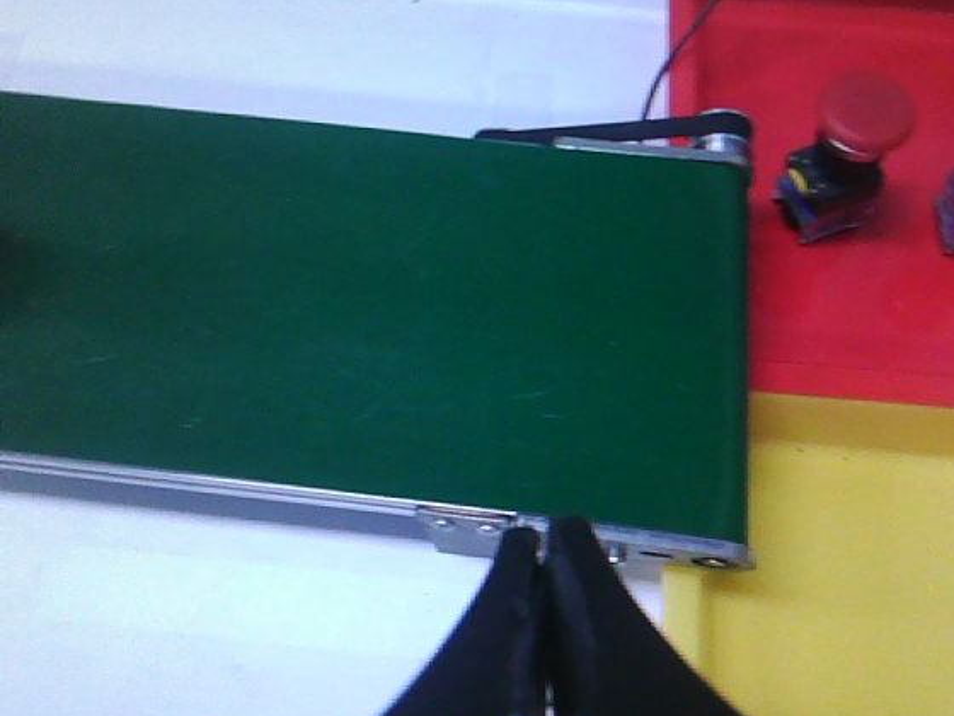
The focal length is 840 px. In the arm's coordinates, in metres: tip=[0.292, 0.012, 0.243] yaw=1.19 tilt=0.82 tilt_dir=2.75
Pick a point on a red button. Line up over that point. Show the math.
Red button: pixel (864, 111)
Going straight down, the gripper lands at: (556, 714)
Error right in the picture ≈ 0.126 m
Error up in the picture ≈ 0.209 m
Picture right, in the arm's axes = (cos(yaw), sin(yaw)) = (cos(1.19), sin(1.19)) = (0.372, 0.928)
Picture up, in the arm's axes = (-sin(yaw), cos(yaw)) = (-0.928, 0.372)
Move = error right · picture right + error up · picture up = 0.126 · (0.372, 0.928) + 0.209 · (-0.928, 0.372) = (-0.147, 0.195) m
Goal = tip + move = (0.292, 0.012) + (-0.147, 0.195) = (0.145, 0.207) m
Distance to move = √((-0.147)² + 0.195²) = 0.244 m
Lined up to begin with (within 0.02 m)? 0.244 ≥ 0.02, so no
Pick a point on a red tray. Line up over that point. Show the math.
Red tray: pixel (869, 316)
Going straight down, the gripper lands at: (556, 714)
Error right in the picture ≈ 0.145 m
Error up in the picture ≈ 0.162 m
Picture right, in the arm's axes = (cos(yaw), sin(yaw)) = (cos(1.19), sin(1.19)) = (0.372, 0.928)
Picture up, in the arm's axes = (-sin(yaw), cos(yaw)) = (-0.928, 0.372)
Move = error right · picture right + error up · picture up = 0.145 · (0.372, 0.928) + 0.162 · (-0.928, 0.372) = (-0.096, 0.195) m
Goal = tip + move = (0.292, 0.012) + (-0.096, 0.195) = (0.196, 0.207) m
Distance to move = √((-0.096)² + 0.195²) = 0.217 m
Lined up to begin with (within 0.02 m)? 0.217 ≥ 0.02, so no
